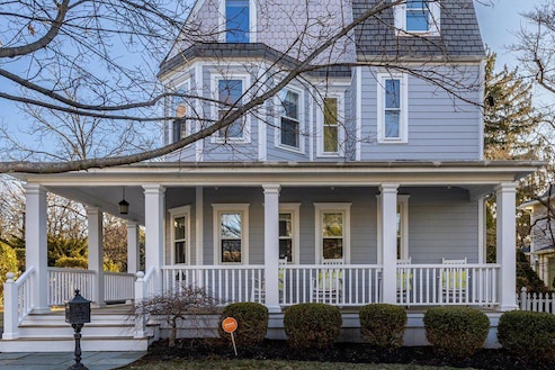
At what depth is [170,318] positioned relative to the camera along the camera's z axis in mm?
8323

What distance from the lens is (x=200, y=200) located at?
10.8 m

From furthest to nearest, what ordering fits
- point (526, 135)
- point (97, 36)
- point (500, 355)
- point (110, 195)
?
point (526, 135)
point (110, 195)
point (500, 355)
point (97, 36)

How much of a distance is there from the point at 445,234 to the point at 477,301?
7.51ft

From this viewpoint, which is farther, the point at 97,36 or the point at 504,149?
the point at 504,149

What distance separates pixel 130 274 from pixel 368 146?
24.4 ft

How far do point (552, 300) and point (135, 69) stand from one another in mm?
11316

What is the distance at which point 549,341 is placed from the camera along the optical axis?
7276 millimetres

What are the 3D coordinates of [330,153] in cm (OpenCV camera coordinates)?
(130, -77, 1160)

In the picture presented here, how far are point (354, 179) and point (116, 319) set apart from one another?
502 centimetres

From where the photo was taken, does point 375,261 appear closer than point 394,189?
No

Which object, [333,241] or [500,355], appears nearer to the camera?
[500,355]

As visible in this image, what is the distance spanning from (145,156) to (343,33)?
84.2 inches

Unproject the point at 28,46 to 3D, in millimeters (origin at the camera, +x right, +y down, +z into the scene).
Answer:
(-2539, -1414, 4837)

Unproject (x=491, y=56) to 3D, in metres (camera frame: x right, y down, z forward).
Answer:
(12.02, -7.21, 26.47)

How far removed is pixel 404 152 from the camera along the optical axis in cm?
1108

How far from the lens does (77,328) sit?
6.95 meters

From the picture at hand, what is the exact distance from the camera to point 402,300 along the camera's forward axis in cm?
910

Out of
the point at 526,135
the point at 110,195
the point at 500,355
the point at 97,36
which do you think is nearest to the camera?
the point at 97,36

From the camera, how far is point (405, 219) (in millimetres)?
10820

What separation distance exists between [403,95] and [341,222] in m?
3.34

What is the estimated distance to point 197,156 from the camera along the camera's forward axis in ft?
34.0

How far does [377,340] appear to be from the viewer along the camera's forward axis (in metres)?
7.94
